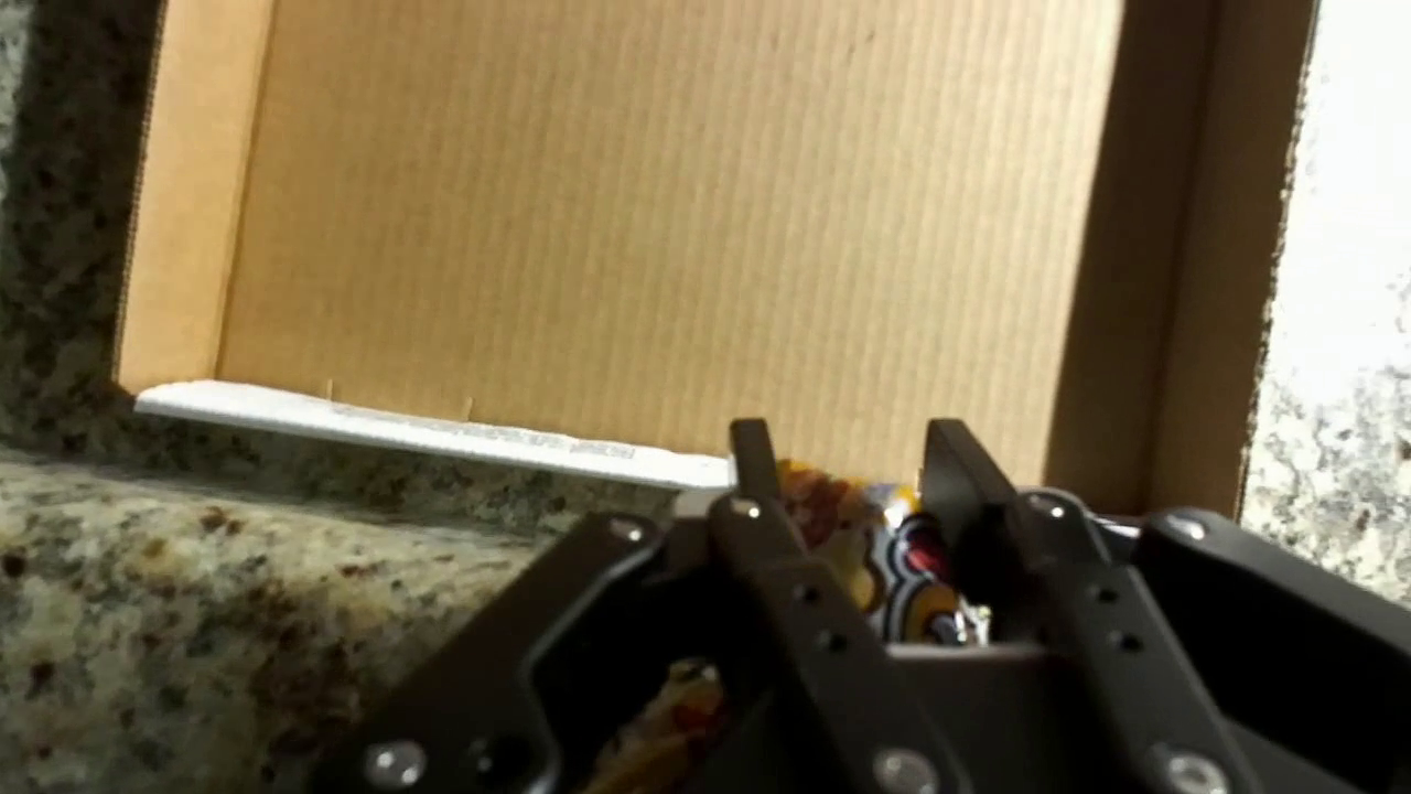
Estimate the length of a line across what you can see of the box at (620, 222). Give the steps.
Real span ~ 32.7 cm
Edge pixels: (139, 195), (1272, 260)
Span in pixels = sqrt((1272 - 139)**2 + (260 - 195)**2) = 1135 px
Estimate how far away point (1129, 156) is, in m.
0.275
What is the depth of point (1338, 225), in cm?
28.7
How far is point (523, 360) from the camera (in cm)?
26.5
